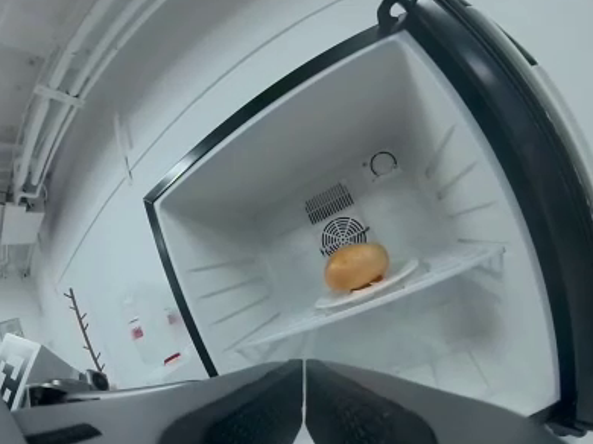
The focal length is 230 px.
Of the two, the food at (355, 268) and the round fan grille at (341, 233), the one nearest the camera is the food.
